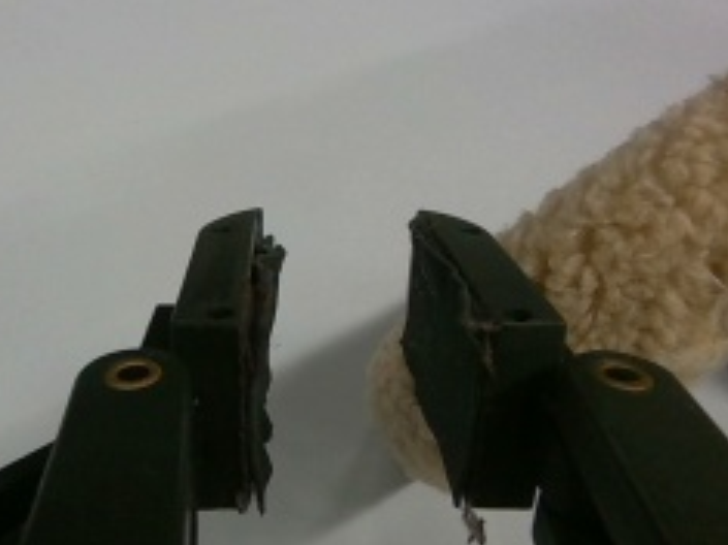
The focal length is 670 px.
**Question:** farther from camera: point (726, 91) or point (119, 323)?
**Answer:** point (119, 323)

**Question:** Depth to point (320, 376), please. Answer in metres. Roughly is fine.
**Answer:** 0.19

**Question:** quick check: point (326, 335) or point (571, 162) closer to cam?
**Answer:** point (326, 335)

